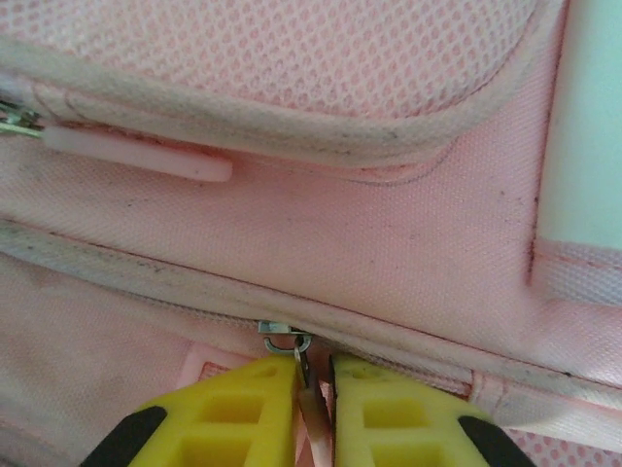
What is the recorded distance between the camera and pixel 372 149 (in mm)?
63

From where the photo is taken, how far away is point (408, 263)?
0.259ft

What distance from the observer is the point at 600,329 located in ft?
0.267

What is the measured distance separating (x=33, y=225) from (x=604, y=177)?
11.6 cm

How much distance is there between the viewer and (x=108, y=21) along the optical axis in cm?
6.1

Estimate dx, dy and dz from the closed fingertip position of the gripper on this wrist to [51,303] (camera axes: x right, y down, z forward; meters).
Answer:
(-0.065, -0.018, 0.000)

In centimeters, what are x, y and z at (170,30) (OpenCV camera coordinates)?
(-2.2, -3.2, 6.0)

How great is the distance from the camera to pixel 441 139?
0.063 metres

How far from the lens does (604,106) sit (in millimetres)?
72

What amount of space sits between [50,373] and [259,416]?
0.061 metres

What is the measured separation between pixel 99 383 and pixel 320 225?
0.067 m

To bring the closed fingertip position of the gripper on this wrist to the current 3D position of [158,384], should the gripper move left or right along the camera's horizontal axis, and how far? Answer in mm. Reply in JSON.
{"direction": "left", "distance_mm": 37}

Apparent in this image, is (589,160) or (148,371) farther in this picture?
(148,371)

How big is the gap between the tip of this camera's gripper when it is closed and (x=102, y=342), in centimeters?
5.2

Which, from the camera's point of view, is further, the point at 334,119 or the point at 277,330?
the point at 277,330

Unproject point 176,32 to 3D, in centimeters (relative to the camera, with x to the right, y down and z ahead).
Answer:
(-2.1, -3.2, 6.0)

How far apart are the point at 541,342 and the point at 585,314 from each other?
0.013 metres

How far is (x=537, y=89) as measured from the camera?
0.076 meters

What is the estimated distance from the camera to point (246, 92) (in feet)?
0.194

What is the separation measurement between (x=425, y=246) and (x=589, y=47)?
48 mm

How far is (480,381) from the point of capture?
3.03 inches

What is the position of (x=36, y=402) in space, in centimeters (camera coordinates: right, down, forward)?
(-6.5, 4.1, 9.2)
